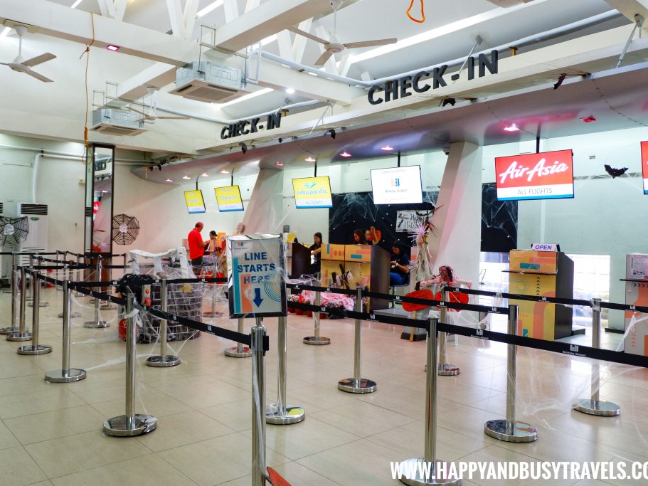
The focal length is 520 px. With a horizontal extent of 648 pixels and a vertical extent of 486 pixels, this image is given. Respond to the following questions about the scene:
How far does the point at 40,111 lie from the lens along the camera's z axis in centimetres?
1229

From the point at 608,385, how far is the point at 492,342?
2.29 m

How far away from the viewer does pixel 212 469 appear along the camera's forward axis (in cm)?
303

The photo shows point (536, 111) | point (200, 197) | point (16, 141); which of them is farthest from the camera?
point (200, 197)

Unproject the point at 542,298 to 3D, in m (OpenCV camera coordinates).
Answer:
(2.05, 0.52, 4.93)

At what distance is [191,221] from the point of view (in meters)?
17.8

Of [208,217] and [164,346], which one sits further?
[208,217]

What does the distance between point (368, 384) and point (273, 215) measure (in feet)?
28.4

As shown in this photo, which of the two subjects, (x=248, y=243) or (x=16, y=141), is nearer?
(x=248, y=243)

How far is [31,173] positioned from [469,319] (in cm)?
1163

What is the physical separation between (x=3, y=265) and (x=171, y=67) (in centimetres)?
784

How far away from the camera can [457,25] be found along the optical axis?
8737 mm

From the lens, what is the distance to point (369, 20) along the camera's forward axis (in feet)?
30.4

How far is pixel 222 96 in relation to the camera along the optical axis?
7125mm

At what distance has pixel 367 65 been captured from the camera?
420 inches

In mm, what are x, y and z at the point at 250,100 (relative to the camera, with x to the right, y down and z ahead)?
(-2039, -3914, 14213)

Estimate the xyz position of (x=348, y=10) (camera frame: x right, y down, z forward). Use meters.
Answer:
(0.43, -4.01, 8.96)

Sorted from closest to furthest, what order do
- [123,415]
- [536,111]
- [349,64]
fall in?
1. [123,415]
2. [536,111]
3. [349,64]

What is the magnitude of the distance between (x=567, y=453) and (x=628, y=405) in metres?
1.49

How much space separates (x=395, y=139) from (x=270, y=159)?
145 inches

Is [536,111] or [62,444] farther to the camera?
[536,111]

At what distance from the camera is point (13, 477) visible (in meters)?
2.83

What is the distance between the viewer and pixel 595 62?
561 cm
